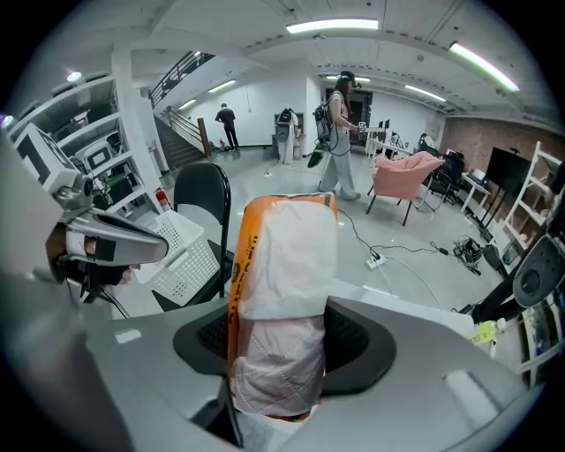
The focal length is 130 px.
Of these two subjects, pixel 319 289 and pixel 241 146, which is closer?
pixel 319 289

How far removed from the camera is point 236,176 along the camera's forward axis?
264.3 centimetres

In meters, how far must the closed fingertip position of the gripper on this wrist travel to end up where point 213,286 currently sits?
0.496

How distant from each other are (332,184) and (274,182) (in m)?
1.004

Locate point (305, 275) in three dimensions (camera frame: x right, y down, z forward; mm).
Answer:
(14, 27, 77)

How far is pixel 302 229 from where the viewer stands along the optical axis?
9.1 centimetres

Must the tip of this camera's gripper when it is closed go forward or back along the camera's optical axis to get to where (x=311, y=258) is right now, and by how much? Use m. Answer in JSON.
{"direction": "back", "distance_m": 0.023}

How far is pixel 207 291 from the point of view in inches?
18.06

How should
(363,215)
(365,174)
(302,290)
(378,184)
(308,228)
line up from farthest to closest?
(365,174) > (363,215) > (378,184) > (308,228) > (302,290)

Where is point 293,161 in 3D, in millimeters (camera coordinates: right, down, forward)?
(287, -1829, 3301)

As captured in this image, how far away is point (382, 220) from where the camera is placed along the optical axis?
1.368m

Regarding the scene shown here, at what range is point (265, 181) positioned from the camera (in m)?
2.318

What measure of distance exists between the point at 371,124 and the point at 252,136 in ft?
14.693

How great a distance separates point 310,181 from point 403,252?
1777mm

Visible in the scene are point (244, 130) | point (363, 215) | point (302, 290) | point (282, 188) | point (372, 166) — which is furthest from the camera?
point (244, 130)

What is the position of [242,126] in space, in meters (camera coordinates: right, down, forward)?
(-1.377, -3.562, 3.774)

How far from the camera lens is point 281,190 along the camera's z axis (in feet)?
6.618

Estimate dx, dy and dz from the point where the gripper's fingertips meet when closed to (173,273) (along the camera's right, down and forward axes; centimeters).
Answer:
(-32.6, 7.6, 22.4)

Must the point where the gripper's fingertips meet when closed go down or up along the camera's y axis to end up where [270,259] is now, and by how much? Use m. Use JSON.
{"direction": "up", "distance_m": 0.036}

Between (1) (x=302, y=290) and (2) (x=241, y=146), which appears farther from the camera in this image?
(2) (x=241, y=146)

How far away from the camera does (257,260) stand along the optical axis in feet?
0.264

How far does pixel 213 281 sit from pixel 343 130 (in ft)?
5.694

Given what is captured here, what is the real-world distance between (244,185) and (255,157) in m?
1.769

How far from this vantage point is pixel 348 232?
1.244m

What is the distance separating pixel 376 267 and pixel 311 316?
3.788ft

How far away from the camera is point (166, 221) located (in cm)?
52.5

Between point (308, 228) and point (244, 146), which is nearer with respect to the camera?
point (308, 228)
